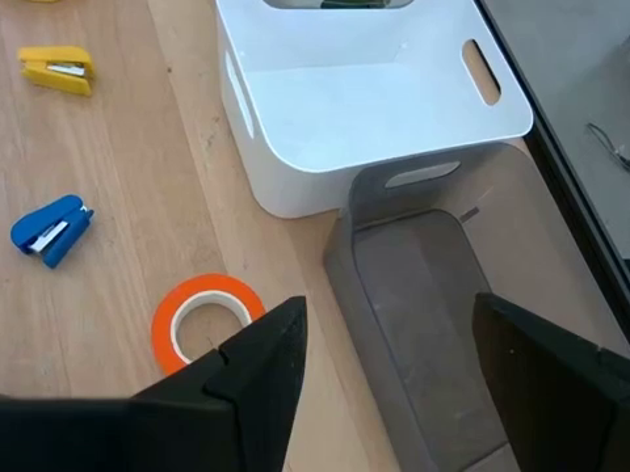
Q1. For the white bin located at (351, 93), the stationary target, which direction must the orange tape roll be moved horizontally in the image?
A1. right

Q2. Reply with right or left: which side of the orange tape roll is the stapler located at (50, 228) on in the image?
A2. left

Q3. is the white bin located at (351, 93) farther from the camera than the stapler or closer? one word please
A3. farther

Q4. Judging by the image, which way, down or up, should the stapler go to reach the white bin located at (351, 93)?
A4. up

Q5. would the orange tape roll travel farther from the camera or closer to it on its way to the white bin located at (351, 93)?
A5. farther

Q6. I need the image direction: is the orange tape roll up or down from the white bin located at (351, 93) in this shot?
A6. down

